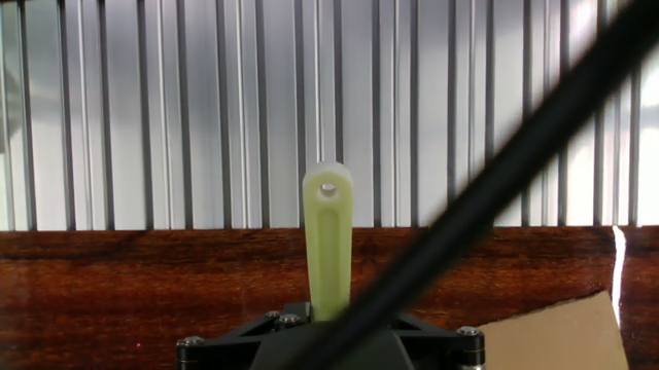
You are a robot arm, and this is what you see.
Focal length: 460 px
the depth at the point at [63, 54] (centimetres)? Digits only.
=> 47.0
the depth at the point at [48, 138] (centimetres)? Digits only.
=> 47.3
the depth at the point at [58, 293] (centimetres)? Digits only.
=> 48.2
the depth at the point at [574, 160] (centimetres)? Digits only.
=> 49.8
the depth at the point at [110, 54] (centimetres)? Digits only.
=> 47.2
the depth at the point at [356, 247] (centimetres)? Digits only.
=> 49.3
